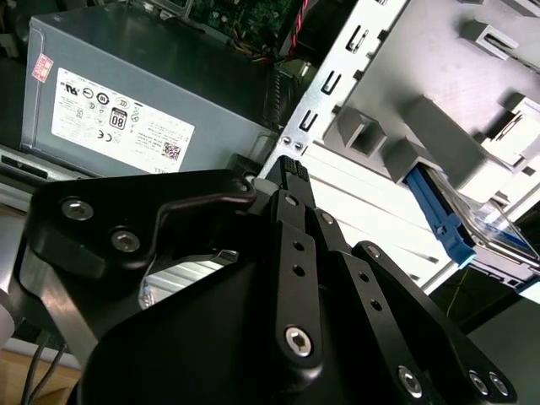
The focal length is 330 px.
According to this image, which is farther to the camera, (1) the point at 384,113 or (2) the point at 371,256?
(1) the point at 384,113

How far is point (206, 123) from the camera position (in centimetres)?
19.3

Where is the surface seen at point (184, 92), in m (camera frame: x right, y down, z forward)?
(-0.047, -0.060, 0.183)

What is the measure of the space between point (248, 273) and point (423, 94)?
31.5 centimetres

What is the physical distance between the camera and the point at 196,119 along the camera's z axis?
0.628 ft

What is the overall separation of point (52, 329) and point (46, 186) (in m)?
0.03

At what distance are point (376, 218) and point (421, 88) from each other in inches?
6.54

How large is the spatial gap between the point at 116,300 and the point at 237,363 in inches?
1.15

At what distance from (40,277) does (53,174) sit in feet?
0.53

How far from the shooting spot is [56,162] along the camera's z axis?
0.21 metres

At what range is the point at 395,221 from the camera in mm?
427

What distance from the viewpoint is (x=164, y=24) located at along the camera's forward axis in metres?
0.26

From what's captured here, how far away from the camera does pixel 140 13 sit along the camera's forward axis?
0.822 feet

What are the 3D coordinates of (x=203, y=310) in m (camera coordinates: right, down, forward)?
(-0.014, 0.023, 0.070)

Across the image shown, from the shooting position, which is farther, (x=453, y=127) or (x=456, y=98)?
(x=456, y=98)

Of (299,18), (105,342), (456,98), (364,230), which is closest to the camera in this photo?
(105,342)

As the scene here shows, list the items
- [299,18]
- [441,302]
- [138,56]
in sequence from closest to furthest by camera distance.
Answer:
[299,18], [138,56], [441,302]

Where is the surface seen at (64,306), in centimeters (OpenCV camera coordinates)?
(-4.2, 2.2, 6.8)

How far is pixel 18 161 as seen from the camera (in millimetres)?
200

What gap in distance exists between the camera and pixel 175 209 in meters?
0.09

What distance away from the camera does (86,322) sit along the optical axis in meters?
0.06

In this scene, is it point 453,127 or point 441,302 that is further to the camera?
point 441,302

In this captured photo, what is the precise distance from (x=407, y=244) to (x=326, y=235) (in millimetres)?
375
